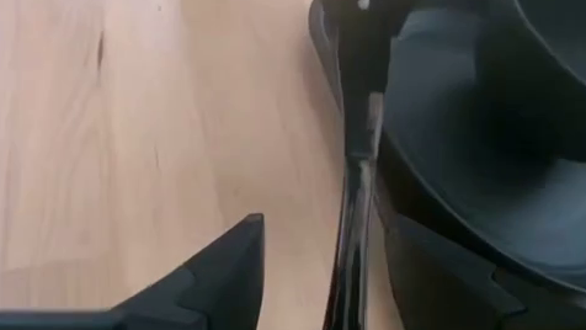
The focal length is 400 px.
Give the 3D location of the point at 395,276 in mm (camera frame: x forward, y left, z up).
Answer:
(98, -25, -27)

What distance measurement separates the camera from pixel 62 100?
8.20 inches

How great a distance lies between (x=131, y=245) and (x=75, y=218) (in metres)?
0.028

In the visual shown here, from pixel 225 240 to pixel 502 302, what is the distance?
53 millimetres

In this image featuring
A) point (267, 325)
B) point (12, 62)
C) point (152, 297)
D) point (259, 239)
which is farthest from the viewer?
point (12, 62)

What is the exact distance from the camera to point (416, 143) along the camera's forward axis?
25.2cm

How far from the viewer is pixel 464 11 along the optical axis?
12.57 inches

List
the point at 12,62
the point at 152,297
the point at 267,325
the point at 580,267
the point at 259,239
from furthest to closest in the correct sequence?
the point at 580,267, the point at 12,62, the point at 267,325, the point at 259,239, the point at 152,297

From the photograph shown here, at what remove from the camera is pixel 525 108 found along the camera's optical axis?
0.745 ft

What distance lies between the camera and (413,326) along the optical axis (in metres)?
0.088

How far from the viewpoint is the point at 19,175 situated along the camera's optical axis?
0.597ft

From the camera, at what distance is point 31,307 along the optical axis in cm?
15.7

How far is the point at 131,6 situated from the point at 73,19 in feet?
0.118

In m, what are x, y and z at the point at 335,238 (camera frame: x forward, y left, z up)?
(0.214, -0.023, -0.040)

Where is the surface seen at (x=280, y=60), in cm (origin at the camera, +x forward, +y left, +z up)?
(26.9, 0.9, 7.0)

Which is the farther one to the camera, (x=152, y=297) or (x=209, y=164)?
(x=209, y=164)

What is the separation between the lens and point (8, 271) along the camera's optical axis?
0.161 meters

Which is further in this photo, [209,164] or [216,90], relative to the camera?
[216,90]

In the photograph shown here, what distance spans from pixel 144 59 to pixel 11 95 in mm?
71

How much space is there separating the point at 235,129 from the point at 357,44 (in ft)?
0.329

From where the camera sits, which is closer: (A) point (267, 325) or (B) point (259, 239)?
(B) point (259, 239)

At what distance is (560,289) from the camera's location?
204 mm

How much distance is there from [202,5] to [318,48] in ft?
0.288
